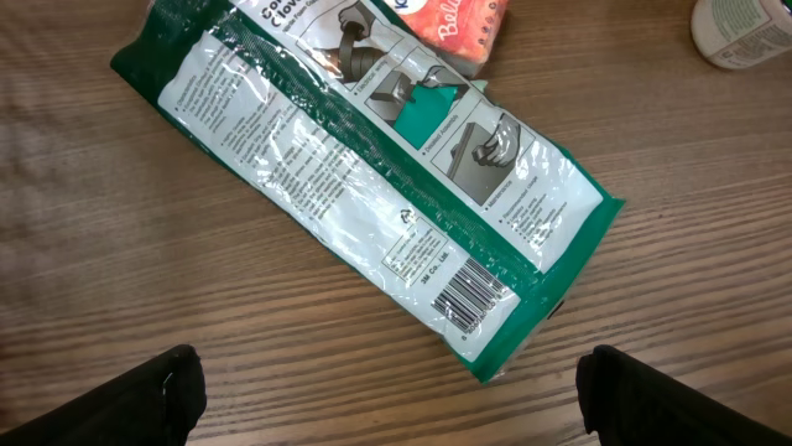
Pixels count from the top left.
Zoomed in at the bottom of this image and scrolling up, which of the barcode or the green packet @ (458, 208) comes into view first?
the barcode
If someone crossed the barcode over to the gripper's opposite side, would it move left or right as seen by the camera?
left
